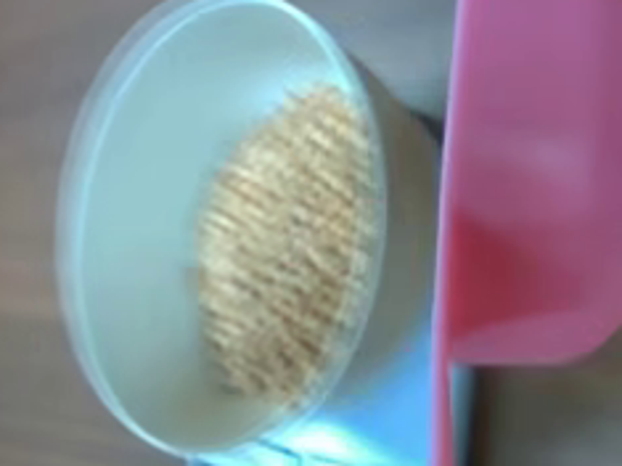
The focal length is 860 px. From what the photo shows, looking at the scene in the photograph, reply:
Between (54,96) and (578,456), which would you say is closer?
(578,456)

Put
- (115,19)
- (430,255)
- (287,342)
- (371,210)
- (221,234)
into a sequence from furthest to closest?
(115,19), (221,234), (287,342), (430,255), (371,210)

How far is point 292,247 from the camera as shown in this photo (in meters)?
0.347

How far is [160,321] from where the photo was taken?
1.265 feet

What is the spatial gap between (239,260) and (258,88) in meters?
0.073

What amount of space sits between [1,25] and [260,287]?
15.79 inches

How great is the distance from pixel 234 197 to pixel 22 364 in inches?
11.18

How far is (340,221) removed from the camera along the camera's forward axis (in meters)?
0.337

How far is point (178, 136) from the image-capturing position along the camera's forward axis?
0.389 metres

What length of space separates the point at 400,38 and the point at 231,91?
0.272 ft

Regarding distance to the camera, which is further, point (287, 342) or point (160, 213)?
point (160, 213)

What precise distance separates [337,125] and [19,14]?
0.378 metres

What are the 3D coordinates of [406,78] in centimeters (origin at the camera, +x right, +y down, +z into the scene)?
(4.5, -7.0, 39.6)

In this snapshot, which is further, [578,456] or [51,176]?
[51,176]

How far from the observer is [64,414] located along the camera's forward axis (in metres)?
0.554

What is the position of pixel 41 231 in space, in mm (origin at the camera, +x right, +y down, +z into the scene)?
(-172, 1, 596)

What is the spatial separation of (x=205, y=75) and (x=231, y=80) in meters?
0.011

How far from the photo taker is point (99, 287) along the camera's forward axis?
378 millimetres

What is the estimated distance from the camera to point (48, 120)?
0.605 metres

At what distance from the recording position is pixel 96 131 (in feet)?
1.246

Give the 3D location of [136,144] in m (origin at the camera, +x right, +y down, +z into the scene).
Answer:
(-0.071, -0.036, 0.384)

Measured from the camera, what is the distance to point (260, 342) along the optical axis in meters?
0.359

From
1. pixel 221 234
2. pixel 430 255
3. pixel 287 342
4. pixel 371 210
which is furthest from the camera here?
pixel 221 234
